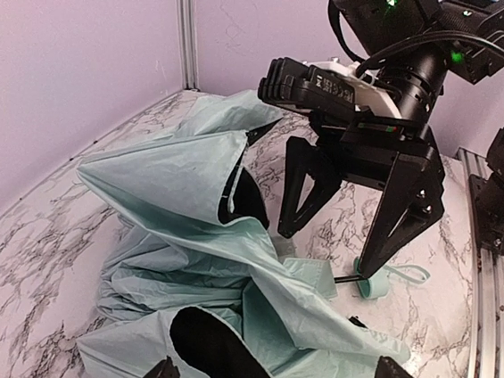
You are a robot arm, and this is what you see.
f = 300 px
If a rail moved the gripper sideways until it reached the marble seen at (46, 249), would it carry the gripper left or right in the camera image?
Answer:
Left
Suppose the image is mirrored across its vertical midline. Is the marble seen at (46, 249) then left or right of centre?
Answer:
Right
